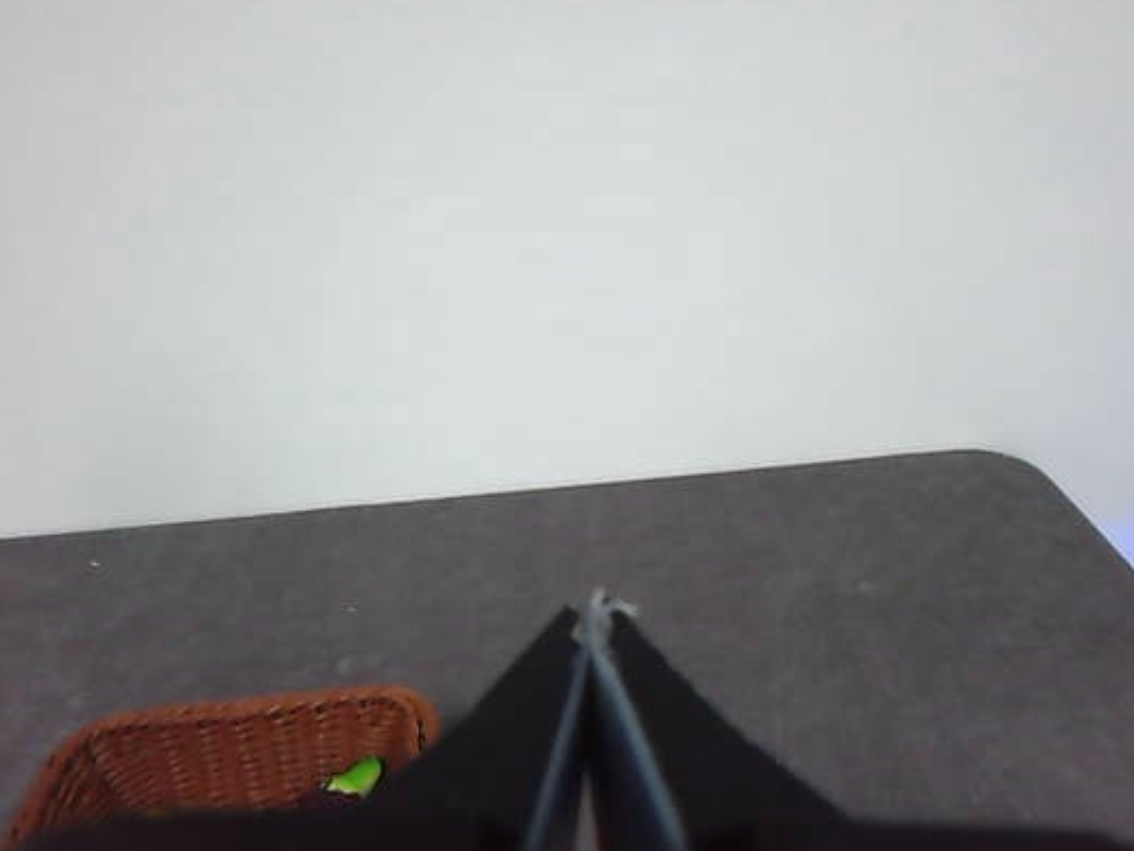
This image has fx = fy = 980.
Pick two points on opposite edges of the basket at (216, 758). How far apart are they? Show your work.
Real size: about 19.7 cm
Edge pixels: (31, 784), (439, 726)
Size in pixels = sqrt((439 - 31)^2 + (784 - 726)^2) = 412 px
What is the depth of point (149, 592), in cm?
71.4
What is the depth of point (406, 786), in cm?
8.4
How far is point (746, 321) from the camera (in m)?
0.756
